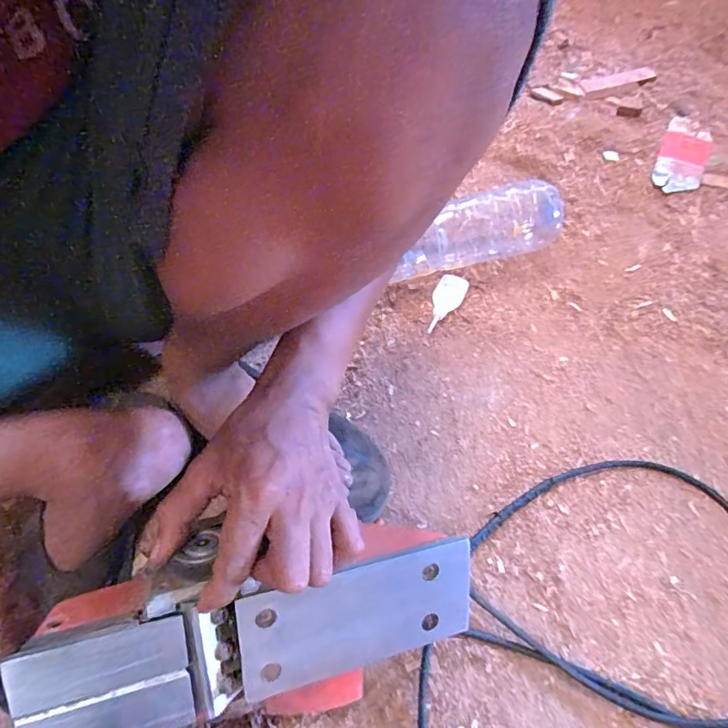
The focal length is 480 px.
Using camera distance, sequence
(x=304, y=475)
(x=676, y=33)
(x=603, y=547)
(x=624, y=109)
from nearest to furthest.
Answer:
(x=304, y=475) < (x=603, y=547) < (x=624, y=109) < (x=676, y=33)

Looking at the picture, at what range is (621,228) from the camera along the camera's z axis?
726mm

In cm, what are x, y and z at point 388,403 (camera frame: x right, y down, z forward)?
(2.7, 4.5, 54.6)

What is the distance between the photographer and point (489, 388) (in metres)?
0.558

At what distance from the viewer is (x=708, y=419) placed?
0.532 metres

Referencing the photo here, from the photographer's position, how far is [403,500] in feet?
1.573

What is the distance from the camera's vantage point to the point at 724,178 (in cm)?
77.1

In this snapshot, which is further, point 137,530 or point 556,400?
point 556,400

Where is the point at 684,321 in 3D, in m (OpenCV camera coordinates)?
(0.391, -0.052, 0.615)

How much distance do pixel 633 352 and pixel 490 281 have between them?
190 millimetres

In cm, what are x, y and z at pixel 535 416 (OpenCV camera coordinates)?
(18.6, 5.8, 53.7)

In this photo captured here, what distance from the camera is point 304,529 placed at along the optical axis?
0.273m

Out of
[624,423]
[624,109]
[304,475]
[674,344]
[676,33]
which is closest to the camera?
[304,475]

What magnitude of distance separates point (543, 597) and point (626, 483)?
0.146 metres

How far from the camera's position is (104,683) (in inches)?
10.57

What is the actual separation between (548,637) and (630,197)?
2.122ft

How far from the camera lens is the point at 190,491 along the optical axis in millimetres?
292

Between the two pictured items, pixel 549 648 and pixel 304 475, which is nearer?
pixel 304 475

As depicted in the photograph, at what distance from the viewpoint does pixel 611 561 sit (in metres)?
0.449

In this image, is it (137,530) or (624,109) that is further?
(624,109)

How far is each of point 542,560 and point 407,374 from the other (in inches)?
9.26

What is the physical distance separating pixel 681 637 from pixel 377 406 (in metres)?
0.334

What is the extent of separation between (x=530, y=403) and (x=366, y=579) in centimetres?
30.5
